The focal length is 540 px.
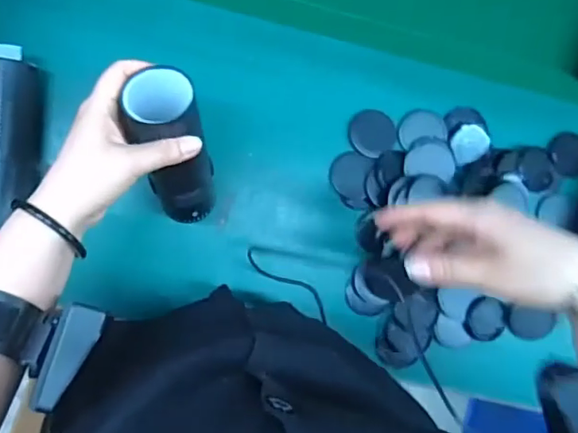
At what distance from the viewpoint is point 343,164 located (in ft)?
1.922

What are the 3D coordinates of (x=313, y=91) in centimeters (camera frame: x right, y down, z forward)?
(2.8, -14.4, 61.7)

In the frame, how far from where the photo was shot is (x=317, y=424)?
0.236m

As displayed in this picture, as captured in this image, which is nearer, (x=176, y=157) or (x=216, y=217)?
(x=176, y=157)

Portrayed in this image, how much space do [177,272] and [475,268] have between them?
32.3 cm

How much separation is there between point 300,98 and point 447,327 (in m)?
0.300

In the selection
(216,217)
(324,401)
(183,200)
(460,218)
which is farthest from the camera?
(216,217)

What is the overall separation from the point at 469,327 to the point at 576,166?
8.60 inches

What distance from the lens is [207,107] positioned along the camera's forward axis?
0.580 metres

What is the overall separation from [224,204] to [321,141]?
5.03 inches

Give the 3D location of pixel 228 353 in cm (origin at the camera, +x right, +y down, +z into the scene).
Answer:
(-3.6, 8.1, 31.7)

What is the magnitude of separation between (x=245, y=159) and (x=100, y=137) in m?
0.222

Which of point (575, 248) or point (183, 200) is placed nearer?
point (575, 248)

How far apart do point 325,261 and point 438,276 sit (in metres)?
0.214

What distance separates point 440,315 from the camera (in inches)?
23.53

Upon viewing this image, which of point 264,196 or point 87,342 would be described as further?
point 264,196

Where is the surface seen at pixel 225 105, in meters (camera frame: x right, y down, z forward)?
(-0.070, -0.123, 0.583)

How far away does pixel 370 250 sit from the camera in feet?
1.918

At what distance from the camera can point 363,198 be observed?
0.578m

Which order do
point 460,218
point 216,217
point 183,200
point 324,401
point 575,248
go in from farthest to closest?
point 216,217 → point 183,200 → point 460,218 → point 575,248 → point 324,401

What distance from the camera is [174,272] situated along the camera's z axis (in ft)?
1.891

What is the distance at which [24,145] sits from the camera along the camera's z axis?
0.514 m

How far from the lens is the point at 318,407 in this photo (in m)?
0.260
